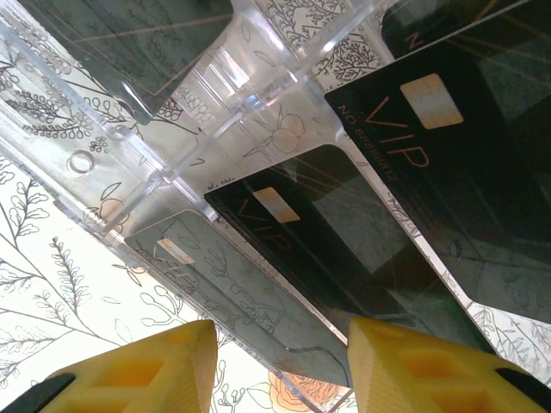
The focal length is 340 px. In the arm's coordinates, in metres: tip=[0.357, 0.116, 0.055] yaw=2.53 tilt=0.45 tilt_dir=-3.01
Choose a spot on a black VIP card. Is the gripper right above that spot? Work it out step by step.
Black VIP card: at (450, 122)
Where the gripper would land: (244, 282)
Error right in the picture ≈ 0.023 m
Error up in the picture ≈ 0.054 m
Picture right, in the arm's axes = (cos(yaw), sin(yaw)) = (cos(2.53), sin(2.53)) = (-0.819, 0.574)
Picture up, in the arm's axes = (-sin(yaw), cos(yaw)) = (-0.574, -0.819)
Move = error right · picture right + error up · picture up = 0.023 · (-0.819, 0.574) + 0.054 · (-0.574, -0.819) = (-0.050, -0.031) m
Target = tip + move = (0.357, 0.116) + (-0.050, -0.031) = (0.307, 0.085) m
Distance to move = √((-0.050)² + (-0.031)²) = 0.059 m
Lined up (within 0.02 m)? 0.059 ≥ 0.02, so no
